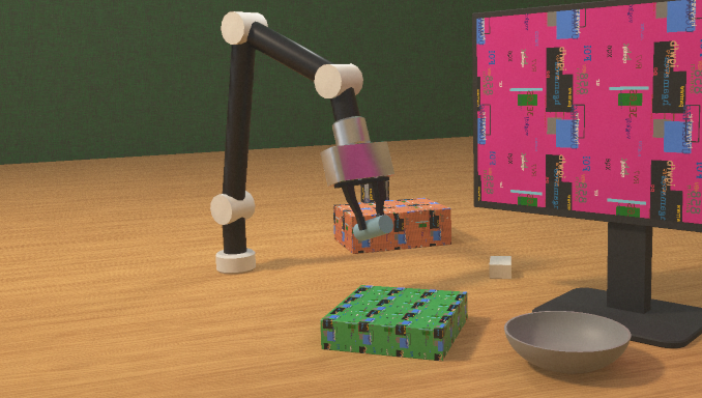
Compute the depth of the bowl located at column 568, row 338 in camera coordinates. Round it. About 1.0 m.
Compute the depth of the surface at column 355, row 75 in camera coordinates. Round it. About 1.3 m.
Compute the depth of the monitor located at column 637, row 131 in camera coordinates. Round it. About 1.0 m.
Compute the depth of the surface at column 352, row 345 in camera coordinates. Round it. About 1.0 m.
